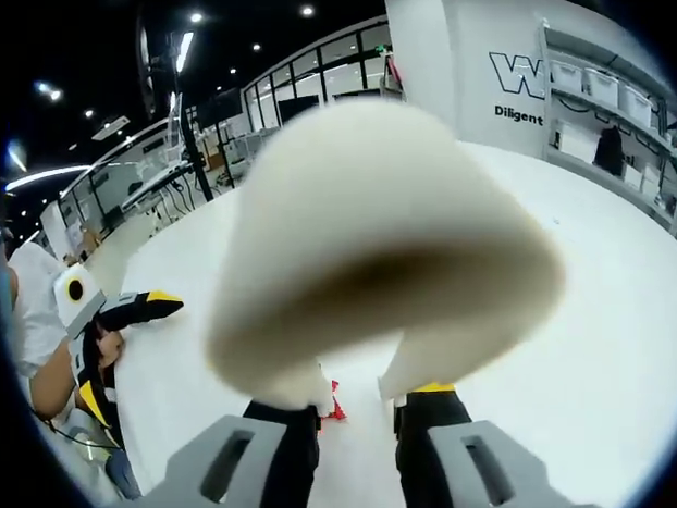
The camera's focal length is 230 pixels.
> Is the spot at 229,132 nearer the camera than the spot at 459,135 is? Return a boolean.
false
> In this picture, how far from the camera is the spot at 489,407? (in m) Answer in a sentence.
It's about 0.102 m away.
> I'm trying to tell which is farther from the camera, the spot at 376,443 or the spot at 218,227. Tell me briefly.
The spot at 218,227, I'd say.
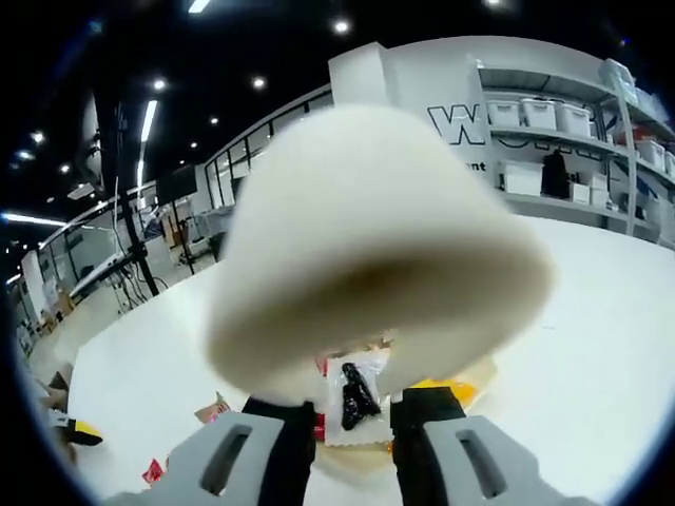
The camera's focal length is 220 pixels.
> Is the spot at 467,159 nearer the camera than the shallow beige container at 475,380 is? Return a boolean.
false
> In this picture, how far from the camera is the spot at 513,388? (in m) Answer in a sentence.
It's about 0.131 m away.
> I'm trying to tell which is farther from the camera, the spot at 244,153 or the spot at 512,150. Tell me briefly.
The spot at 244,153, I'd say.
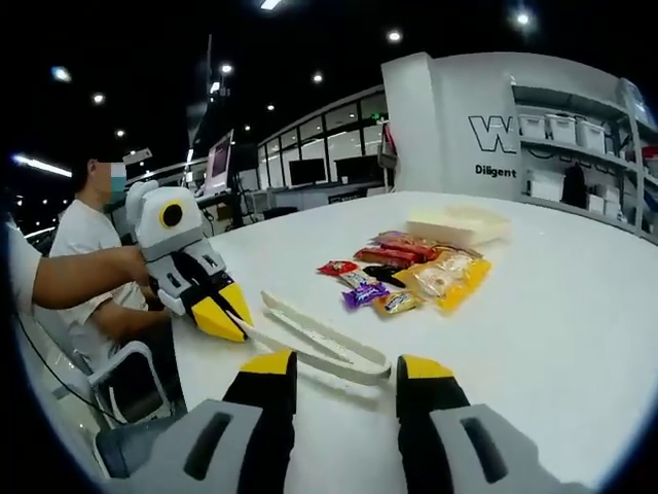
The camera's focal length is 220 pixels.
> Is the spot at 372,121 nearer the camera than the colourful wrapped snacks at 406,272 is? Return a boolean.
false
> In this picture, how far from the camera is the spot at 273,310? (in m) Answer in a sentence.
It's about 0.193 m away.
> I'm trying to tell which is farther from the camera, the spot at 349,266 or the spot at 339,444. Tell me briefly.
The spot at 349,266, I'd say.
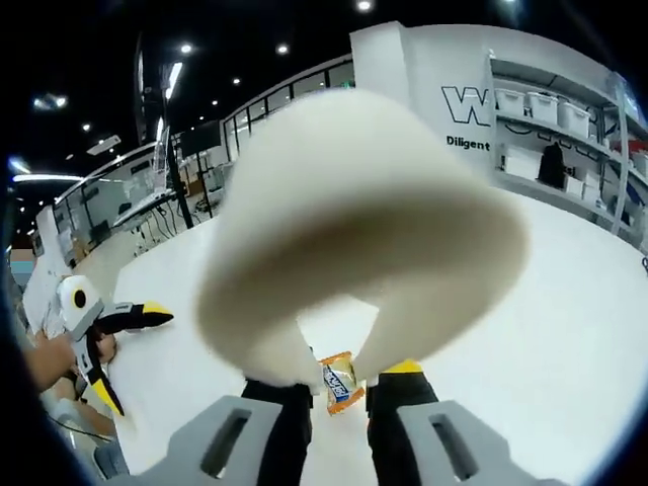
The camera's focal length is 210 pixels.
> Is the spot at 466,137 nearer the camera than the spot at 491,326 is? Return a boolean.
false
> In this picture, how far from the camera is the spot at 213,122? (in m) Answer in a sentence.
It's about 1.943 m away.
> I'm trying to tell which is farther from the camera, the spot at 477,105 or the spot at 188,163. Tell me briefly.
The spot at 188,163, I'd say.
